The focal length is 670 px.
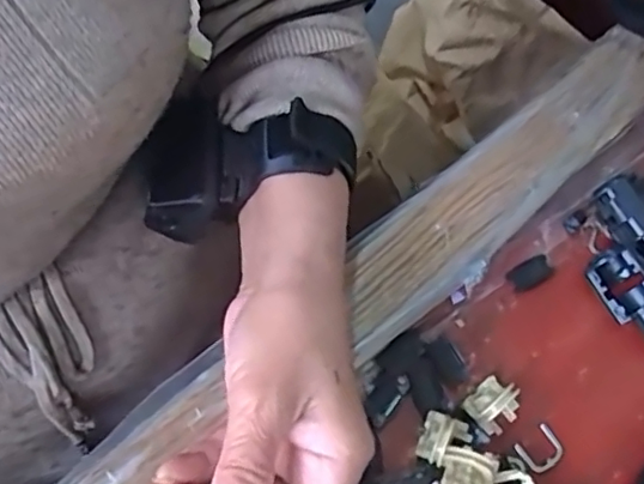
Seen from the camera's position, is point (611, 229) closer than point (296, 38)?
No

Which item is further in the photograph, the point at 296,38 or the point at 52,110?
the point at 296,38

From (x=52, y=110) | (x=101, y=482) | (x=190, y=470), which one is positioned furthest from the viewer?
(x=101, y=482)

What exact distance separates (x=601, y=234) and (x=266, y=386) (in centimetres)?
21.0

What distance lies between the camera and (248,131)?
310 mm

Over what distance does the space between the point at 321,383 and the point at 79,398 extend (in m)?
0.140

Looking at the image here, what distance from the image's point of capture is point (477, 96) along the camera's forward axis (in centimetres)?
78.1

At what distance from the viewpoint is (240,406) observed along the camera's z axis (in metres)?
0.233

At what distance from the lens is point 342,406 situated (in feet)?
0.784

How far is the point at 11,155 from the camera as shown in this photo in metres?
0.215

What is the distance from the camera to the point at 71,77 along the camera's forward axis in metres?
0.218

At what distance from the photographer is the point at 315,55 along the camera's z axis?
11.91 inches

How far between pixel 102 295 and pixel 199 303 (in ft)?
0.208

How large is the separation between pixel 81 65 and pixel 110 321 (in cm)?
13.7

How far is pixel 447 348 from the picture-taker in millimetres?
322

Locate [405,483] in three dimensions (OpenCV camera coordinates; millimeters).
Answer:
(37, 107, 295)

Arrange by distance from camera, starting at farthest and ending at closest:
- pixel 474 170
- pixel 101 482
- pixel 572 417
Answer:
pixel 474 170 > pixel 572 417 > pixel 101 482

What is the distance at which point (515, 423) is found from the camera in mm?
309

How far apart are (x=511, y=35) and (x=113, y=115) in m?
0.538

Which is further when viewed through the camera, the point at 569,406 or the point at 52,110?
the point at 569,406

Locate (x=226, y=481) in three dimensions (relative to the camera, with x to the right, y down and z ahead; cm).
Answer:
(-3.3, 8.2, 22.9)

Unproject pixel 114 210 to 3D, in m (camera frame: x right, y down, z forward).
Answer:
(-0.097, -0.015, 0.310)

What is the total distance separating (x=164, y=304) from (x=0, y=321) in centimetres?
7.8
